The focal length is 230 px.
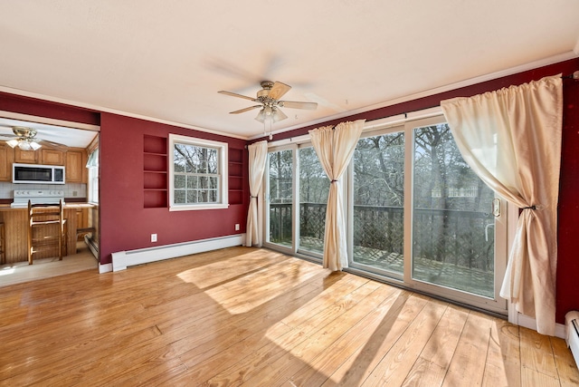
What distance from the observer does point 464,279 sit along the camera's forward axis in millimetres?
2582

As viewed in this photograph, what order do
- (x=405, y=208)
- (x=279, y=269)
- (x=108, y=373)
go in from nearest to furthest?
1. (x=108, y=373)
2. (x=405, y=208)
3. (x=279, y=269)

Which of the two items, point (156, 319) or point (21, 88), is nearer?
point (156, 319)

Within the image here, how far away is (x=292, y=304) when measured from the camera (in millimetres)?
2488

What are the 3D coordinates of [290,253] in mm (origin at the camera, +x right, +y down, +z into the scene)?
(25, 1121, 4379)

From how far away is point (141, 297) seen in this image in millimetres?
2635

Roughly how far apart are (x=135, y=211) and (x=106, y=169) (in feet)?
2.50

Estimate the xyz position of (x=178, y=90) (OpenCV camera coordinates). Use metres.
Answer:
(-1.31, -1.22, 2.76)

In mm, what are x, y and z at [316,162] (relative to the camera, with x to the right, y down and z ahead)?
(475, -547, 4152)

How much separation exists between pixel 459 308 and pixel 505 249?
0.75m

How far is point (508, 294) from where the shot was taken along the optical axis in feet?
6.90

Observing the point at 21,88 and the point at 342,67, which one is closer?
the point at 342,67

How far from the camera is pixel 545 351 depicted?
5.87ft

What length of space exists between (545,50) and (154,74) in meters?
3.54

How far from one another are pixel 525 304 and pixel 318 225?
8.77 feet

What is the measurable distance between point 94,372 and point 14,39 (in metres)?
2.55

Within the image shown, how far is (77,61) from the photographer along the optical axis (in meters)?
2.14

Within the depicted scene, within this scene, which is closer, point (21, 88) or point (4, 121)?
point (21, 88)

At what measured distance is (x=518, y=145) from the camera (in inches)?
82.0

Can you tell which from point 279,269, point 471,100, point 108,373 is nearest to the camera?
point 108,373

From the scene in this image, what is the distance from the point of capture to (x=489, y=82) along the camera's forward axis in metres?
2.35

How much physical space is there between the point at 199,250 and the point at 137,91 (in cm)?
285

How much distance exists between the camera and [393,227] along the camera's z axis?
126 inches
